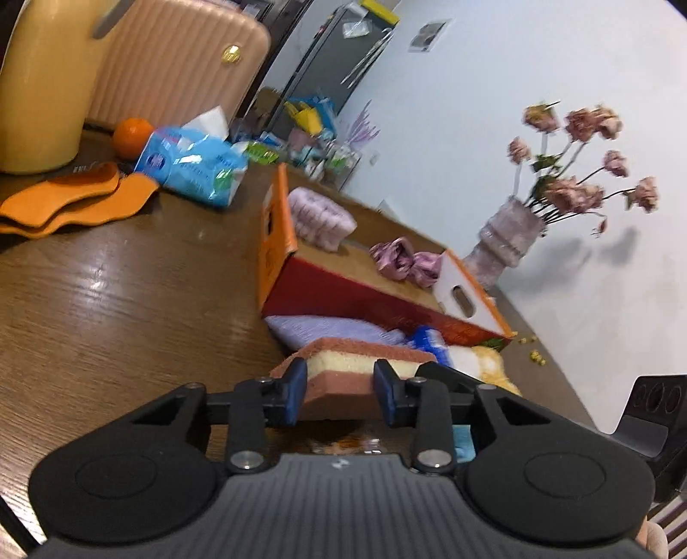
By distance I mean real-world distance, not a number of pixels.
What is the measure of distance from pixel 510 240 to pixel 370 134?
168.3cm

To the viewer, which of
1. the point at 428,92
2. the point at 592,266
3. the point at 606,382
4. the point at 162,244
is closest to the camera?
the point at 162,244

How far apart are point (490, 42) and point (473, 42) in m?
0.16

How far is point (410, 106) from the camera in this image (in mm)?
1729

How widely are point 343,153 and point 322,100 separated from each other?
0.78 m

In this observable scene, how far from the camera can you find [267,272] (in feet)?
0.94

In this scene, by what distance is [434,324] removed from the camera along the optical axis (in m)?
0.32

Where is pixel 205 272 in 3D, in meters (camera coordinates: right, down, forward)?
(-0.125, -0.013, 0.276)

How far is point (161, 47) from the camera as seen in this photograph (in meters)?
0.30

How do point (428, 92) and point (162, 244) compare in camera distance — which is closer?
point (162, 244)

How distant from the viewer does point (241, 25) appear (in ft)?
1.05

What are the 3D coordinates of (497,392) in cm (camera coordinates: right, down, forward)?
(5.0, 3.4, 9.0)

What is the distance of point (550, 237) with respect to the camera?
2.700 feet

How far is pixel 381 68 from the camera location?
227.9 cm

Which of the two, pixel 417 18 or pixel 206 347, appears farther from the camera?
pixel 417 18

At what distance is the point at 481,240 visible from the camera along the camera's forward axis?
757 millimetres

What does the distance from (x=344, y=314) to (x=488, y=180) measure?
1.09 m

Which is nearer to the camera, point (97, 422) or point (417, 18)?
point (97, 422)

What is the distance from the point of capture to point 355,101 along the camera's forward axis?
8.222 ft

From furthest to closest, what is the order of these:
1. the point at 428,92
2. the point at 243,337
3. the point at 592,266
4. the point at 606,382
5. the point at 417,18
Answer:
1. the point at 417,18
2. the point at 428,92
3. the point at 592,266
4. the point at 606,382
5. the point at 243,337

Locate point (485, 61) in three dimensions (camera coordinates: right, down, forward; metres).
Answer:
(0.733, -1.155, 1.224)

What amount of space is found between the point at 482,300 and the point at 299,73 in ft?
9.44

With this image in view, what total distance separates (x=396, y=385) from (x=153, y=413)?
0.08 metres
